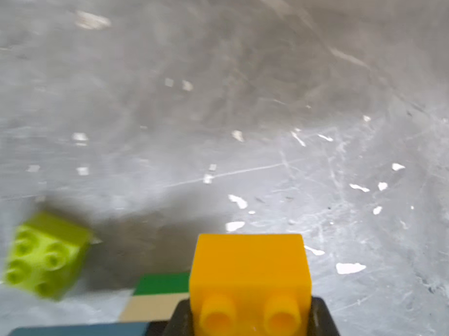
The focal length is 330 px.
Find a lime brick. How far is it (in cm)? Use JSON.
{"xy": [53, 243], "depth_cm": 16.9}
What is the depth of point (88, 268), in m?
0.191
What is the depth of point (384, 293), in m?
0.195
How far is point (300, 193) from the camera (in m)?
0.187
